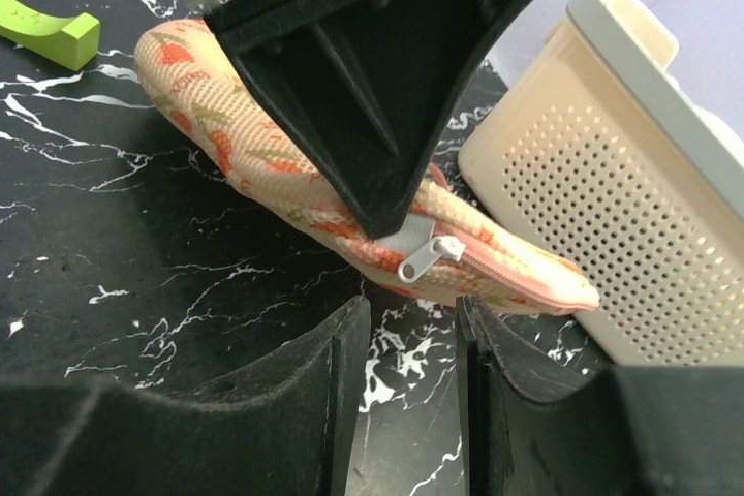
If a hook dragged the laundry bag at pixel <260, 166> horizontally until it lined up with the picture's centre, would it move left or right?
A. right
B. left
A
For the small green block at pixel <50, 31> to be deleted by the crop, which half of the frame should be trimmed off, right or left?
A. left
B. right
A
